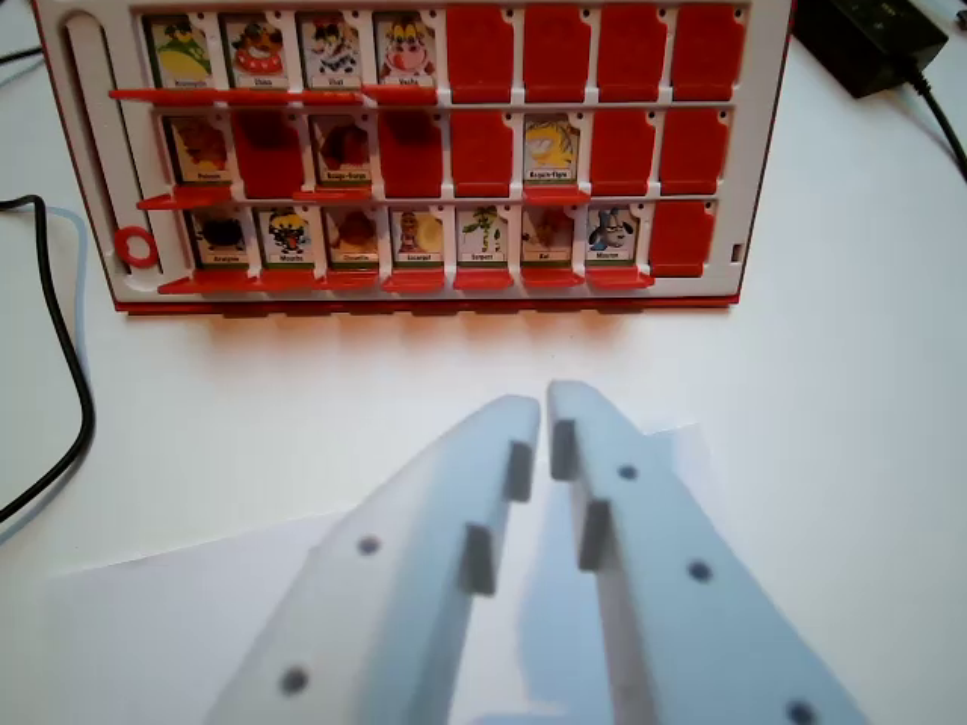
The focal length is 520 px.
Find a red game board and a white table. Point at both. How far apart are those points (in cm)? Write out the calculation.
Red game board: at (408, 151), depth: about 23.1 cm
White table: at (846, 378), depth: about 25.5 cm
Offset across the image: about 23.2 cm
Depth offset = 25.5 - 23.1 = 2.4 cm
Total distance = sqrt(offset across the image^2 + depth offset^2) = sqrt(23.2^2 + 2.4^2) = 23.3 cm
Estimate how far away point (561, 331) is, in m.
0.265
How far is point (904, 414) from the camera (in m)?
0.248
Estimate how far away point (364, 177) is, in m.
0.237
